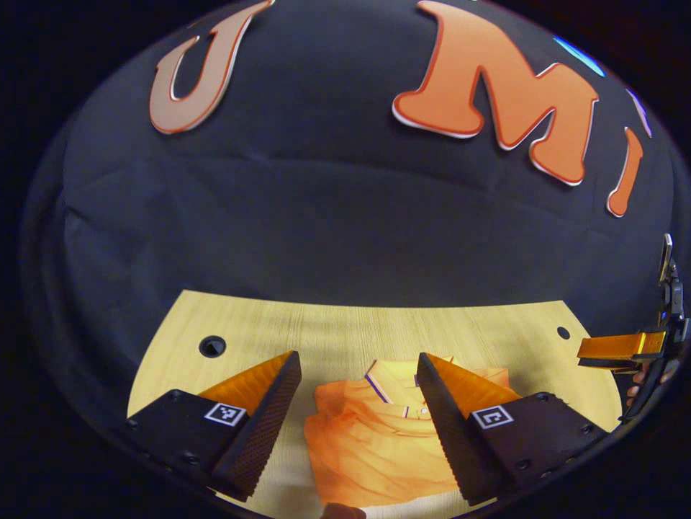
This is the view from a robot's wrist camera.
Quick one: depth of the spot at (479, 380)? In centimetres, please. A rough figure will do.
9 cm
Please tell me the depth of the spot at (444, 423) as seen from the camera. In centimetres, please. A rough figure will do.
7 cm
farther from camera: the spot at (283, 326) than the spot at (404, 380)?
Yes
